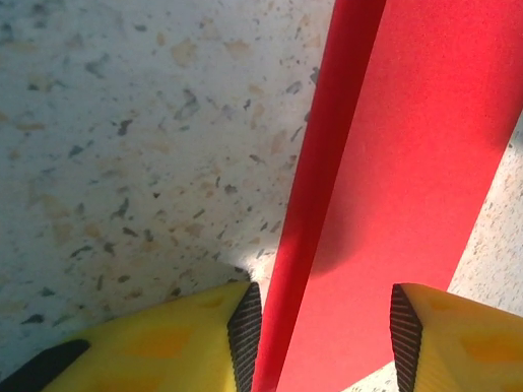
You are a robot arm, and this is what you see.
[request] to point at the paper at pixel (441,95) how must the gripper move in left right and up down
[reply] right by 3.1 cm, up by 3.8 cm
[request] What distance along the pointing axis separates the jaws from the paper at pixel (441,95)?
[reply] about 3.7 cm
